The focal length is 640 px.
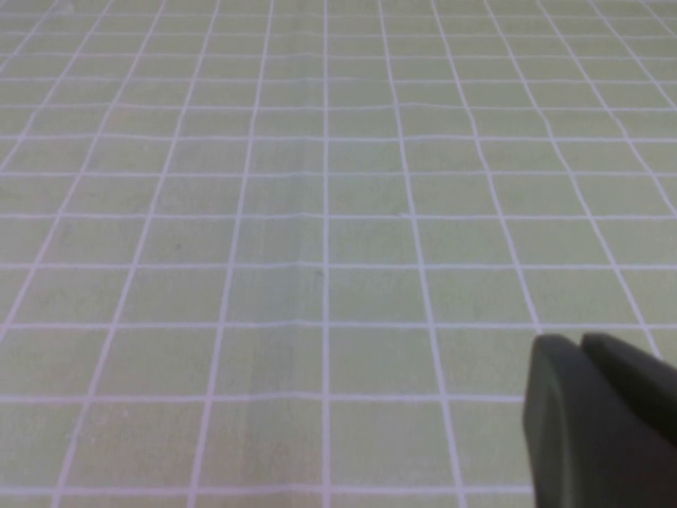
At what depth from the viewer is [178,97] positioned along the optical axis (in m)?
0.454

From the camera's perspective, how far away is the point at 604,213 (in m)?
0.371

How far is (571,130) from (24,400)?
1.193ft

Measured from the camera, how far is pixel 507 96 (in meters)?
0.467

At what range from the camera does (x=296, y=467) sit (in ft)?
0.813

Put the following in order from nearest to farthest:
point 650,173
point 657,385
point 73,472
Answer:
point 657,385, point 73,472, point 650,173

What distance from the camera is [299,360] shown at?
286 millimetres

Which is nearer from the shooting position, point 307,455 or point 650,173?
point 307,455

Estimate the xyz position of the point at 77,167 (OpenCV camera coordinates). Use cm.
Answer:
(-15.5, -6.0, 38.8)

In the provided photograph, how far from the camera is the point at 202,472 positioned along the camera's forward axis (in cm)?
24.4

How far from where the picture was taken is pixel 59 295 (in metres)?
0.309

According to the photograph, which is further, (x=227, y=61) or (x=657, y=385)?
(x=227, y=61)

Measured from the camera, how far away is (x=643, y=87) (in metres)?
0.481

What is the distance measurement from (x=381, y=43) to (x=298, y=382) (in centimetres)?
34.7

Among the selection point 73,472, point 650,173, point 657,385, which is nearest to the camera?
point 657,385

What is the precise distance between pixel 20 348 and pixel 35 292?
35mm

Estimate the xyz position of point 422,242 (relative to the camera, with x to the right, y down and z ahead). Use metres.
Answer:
(0.047, -0.013, 0.347)

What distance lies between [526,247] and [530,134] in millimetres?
115

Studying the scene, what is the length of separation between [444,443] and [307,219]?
0.152 meters

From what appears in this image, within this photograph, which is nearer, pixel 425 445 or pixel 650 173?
pixel 425 445

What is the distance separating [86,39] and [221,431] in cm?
39.4

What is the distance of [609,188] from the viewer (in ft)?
1.275

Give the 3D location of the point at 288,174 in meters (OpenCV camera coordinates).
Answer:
(-0.029, -0.057, 0.389)
